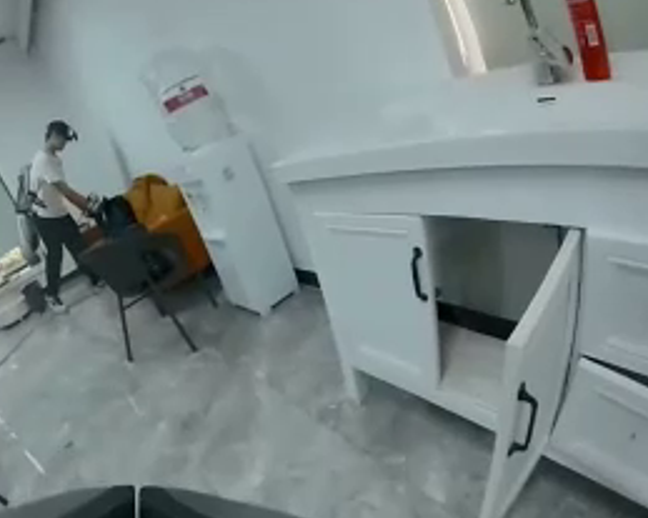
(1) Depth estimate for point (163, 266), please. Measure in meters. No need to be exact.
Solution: 1.78 meters.
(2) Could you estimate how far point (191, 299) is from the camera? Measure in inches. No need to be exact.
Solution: 90 inches.
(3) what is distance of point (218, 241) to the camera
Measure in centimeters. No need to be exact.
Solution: 183 centimeters.
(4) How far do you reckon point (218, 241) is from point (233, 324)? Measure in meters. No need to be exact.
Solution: 0.44 meters.
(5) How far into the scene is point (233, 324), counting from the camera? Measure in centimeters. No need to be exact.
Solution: 191 centimeters.
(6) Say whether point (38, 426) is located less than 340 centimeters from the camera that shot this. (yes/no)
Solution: Yes.
